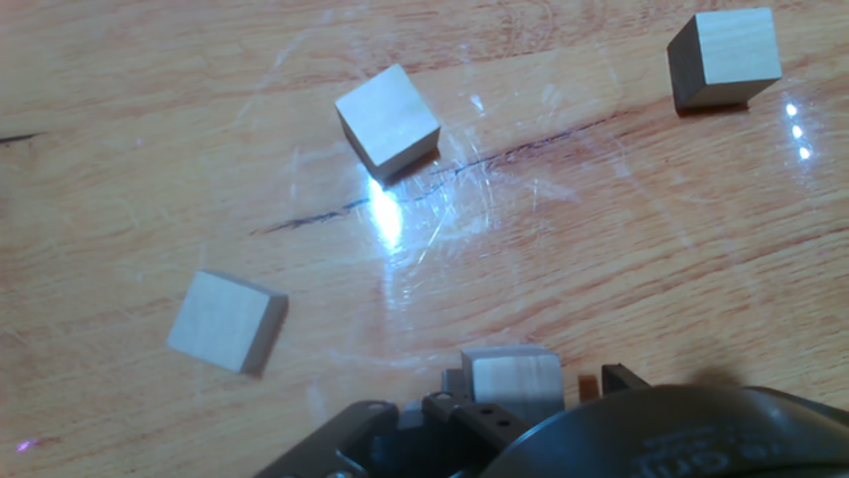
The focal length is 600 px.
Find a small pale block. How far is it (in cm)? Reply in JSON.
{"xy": [390, 125], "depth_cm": 22.9}
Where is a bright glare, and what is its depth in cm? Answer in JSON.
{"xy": [388, 218], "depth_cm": 25.6}
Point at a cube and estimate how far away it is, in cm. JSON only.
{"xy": [723, 48], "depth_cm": 23.3}
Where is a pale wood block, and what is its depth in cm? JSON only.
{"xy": [514, 376], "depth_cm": 19.4}
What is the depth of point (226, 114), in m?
0.258
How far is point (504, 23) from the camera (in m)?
0.264
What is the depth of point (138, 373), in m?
0.248
